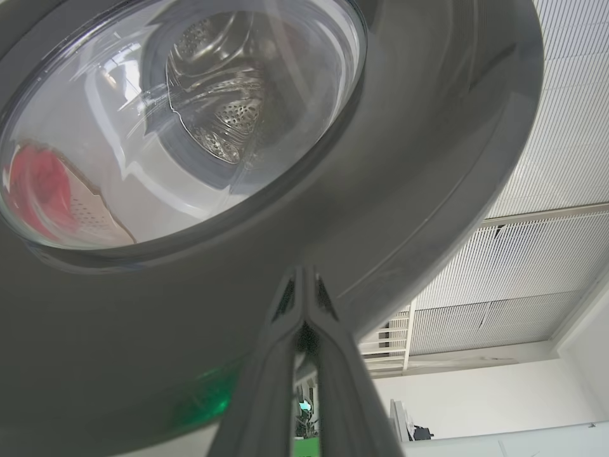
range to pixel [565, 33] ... 106.0 cm.
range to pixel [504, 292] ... 206.7 cm.
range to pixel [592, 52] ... 109.6 cm.
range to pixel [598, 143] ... 134.2 cm.
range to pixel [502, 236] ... 174.4 cm.
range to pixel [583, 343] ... 213.0 cm.
